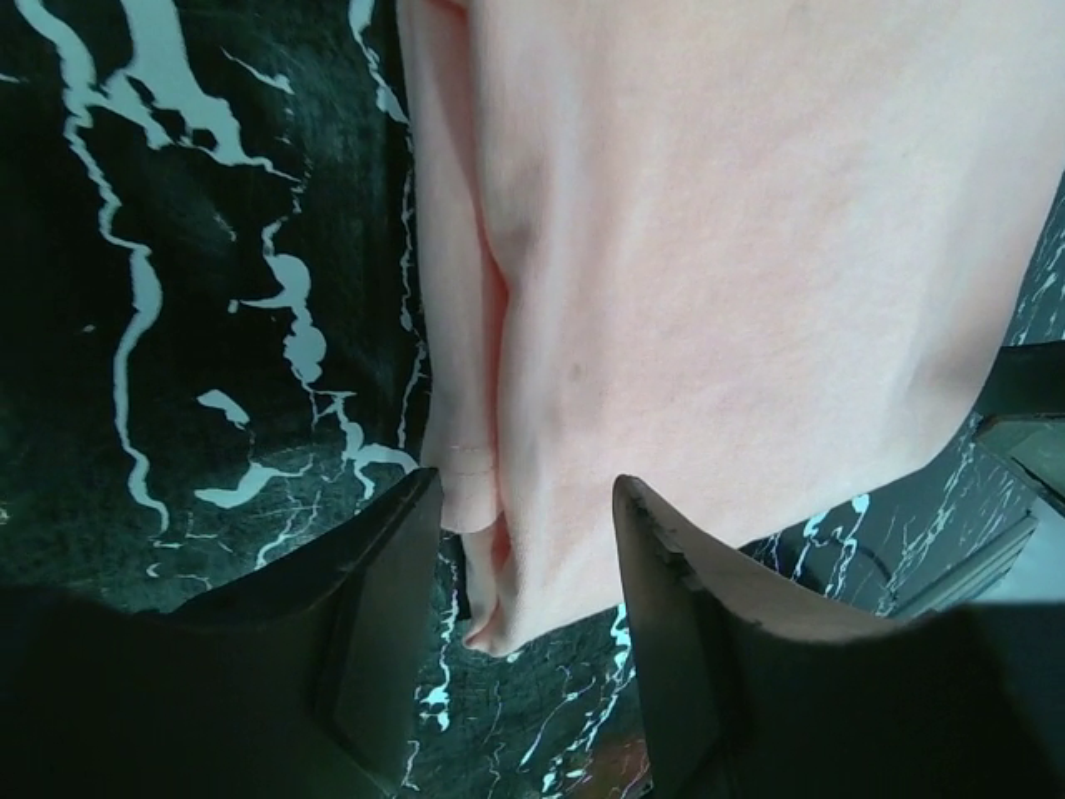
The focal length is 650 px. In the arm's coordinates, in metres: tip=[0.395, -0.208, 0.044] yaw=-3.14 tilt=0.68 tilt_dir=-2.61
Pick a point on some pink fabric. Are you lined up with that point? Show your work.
Pink fabric: pixel (729, 232)
Where the gripper would land, going straight down: (503, 468)
Error right in the picture ≈ 0.071 m
Error up in the picture ≈ 0.047 m
Picture right, in the arm's axes = (cos(yaw), sin(yaw)) = (cos(-3.14), sin(-3.14)) = (-1.000, -0.002)
Picture up, in the arm's axes = (-sin(yaw), cos(yaw)) = (0.002, -1.000)
Move = error right × picture right + error up × picture up = 0.071 × (-1.000, -0.002) + 0.047 × (0.002, -1.000) = (-0.071, -0.047) m
Goal = tip + move = (0.395, -0.208) + (-0.071, -0.047) = (0.324, -0.255) m
Distance to move = √((-0.071)² + (-0.047)²) = 0.085 m
Lined up (within 0.02 m)? 0.085 ≥ 0.02, so no
